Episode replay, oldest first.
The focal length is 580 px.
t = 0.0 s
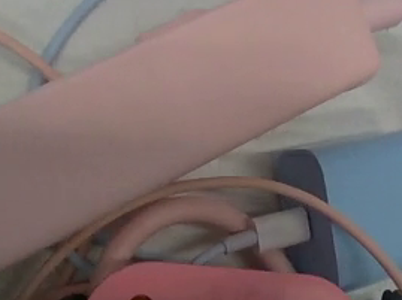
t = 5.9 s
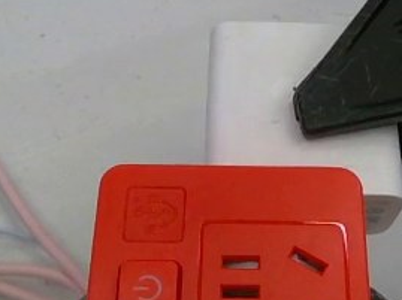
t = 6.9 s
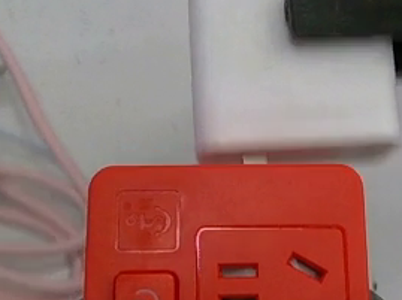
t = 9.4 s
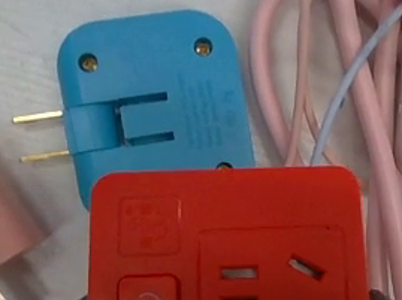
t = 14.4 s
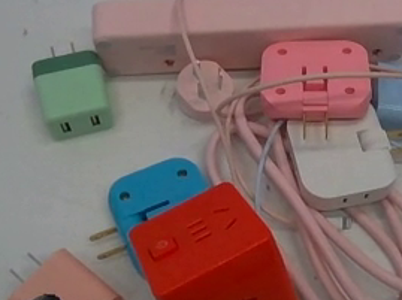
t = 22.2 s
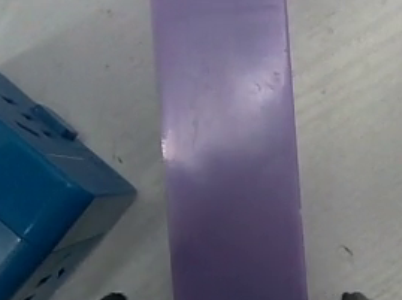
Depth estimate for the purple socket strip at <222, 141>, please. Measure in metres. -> around 0.130 m
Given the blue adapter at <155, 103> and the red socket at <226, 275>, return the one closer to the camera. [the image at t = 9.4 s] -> the red socket
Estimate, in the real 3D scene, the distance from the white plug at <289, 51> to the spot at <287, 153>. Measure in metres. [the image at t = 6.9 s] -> around 0.026 m
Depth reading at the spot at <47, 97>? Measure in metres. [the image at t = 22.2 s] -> around 0.184 m
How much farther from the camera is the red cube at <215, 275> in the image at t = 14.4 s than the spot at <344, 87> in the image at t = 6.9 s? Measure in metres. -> 0.102 m
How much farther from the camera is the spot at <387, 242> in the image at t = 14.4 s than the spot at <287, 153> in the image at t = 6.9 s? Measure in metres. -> 0.182 m
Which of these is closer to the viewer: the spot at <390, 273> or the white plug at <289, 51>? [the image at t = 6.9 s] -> the white plug at <289, 51>
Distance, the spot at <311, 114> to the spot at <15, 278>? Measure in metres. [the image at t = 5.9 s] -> around 0.241 m
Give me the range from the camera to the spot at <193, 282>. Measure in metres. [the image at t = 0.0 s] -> around 0.108 m
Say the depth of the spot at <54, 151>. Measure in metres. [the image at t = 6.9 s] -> around 0.346 m
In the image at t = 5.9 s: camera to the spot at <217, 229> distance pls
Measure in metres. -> around 0.122 m
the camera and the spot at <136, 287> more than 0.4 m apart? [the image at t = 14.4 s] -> no
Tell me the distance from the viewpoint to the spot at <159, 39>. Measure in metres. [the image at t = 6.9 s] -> around 0.448 m
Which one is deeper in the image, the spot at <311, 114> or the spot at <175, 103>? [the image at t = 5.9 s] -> the spot at <175, 103>
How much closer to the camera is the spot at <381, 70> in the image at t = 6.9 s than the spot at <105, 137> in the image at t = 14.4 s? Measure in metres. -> 0.226 m
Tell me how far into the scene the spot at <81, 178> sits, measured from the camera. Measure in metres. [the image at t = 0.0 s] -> around 0.118 m
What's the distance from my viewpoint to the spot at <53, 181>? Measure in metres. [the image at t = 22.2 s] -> around 0.124 m
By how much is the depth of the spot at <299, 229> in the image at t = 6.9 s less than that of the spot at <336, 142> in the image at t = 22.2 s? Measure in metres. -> 0.058 m
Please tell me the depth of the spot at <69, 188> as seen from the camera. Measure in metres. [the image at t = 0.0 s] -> around 0.117 m
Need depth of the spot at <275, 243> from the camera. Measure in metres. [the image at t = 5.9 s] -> around 0.120 m
